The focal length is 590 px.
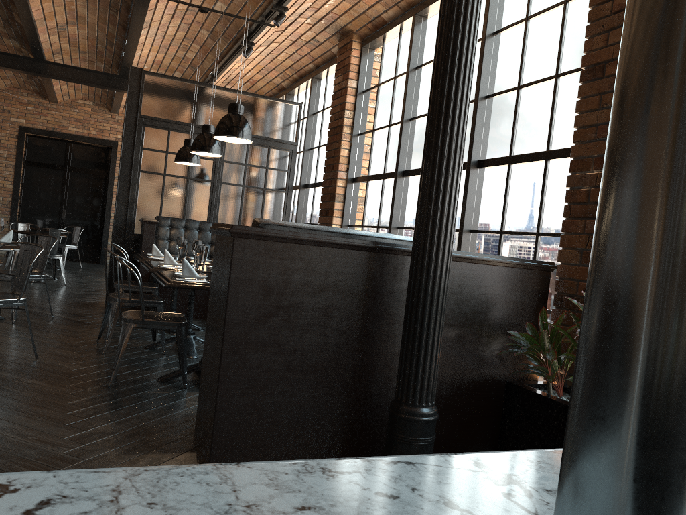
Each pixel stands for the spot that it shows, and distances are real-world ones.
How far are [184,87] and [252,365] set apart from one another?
19.9 ft

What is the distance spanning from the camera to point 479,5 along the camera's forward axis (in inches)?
113

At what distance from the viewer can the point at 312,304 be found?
2.97m

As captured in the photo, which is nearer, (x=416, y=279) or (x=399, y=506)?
(x=399, y=506)

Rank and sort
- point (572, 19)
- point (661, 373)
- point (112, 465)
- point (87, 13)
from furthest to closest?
point (87, 13), point (572, 19), point (112, 465), point (661, 373)

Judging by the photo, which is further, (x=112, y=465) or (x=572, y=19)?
(x=572, y=19)

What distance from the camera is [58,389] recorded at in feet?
12.3

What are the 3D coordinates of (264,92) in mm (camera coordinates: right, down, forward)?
(-1367, -2891, 10402)

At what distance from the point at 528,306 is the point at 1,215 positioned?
12.7 m

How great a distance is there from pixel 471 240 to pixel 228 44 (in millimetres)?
4798

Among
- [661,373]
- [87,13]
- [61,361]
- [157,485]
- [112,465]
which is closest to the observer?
[661,373]

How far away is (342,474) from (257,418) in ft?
7.92

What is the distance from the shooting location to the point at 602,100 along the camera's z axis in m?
3.38

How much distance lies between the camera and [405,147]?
5.86m

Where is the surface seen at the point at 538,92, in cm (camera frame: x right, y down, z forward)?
(138, -116, 418)

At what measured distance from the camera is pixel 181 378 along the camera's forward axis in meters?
4.38

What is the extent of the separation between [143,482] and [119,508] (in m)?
0.05

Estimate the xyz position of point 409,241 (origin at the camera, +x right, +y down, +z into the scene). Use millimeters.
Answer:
(378, -93, 3371)

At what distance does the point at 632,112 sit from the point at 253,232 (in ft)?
8.51

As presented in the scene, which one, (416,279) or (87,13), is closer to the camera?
(416,279)

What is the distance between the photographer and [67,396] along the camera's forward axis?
3648mm

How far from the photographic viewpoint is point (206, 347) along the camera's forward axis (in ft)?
10.3

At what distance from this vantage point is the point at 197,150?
5225 millimetres
